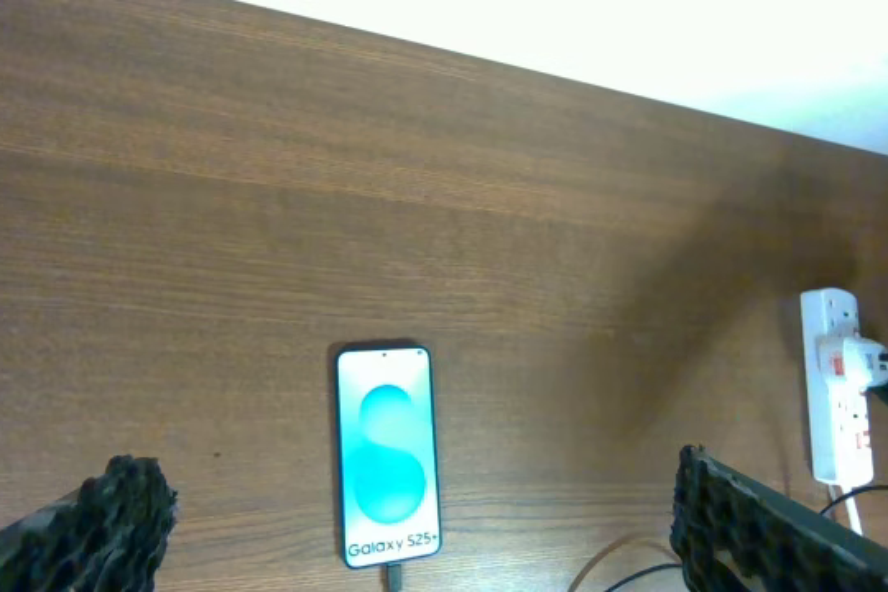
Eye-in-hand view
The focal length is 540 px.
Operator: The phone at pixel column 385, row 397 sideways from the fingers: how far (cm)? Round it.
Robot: left by 3 cm
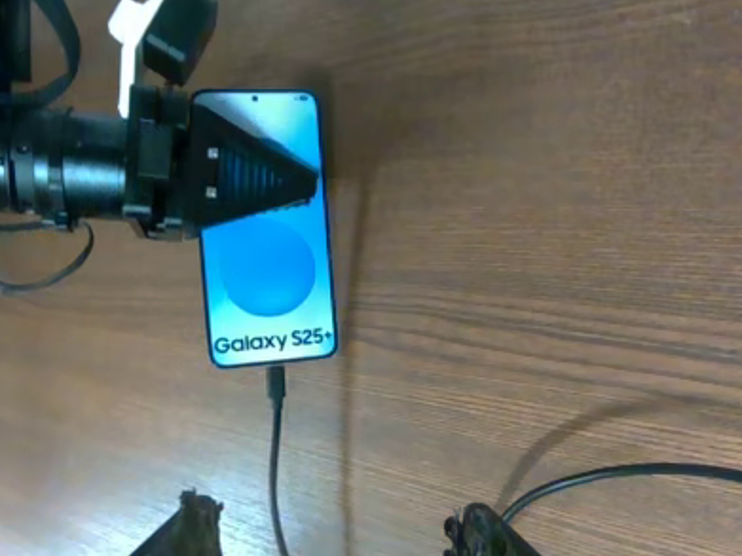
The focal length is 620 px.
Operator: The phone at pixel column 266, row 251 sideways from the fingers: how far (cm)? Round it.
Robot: left by 5 cm
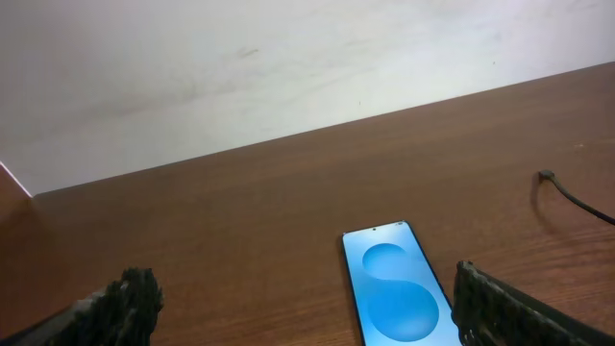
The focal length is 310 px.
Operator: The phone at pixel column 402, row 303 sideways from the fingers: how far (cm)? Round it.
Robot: right by 8 cm
